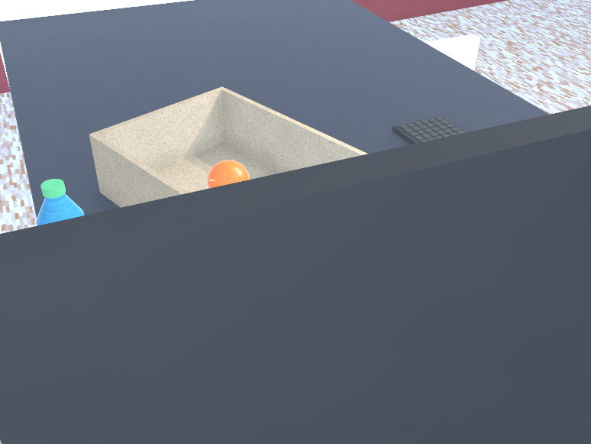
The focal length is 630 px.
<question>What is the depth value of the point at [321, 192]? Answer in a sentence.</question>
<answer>The camera is separated from the point at [321, 192] by 25.0 centimetres.</answer>
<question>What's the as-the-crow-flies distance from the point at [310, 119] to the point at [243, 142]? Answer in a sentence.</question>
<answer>The point at [310, 119] and the point at [243, 142] sit about 21.4 centimetres from each other.</answer>
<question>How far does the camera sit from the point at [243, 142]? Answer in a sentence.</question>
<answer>The distance from the camera to the point at [243, 142] comes out to 128.2 centimetres.</answer>
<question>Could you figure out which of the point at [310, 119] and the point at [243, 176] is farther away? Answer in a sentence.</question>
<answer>In terms of distance to the camera, between the point at [310, 119] and the point at [243, 176] the larger belongs to the point at [310, 119].</answer>
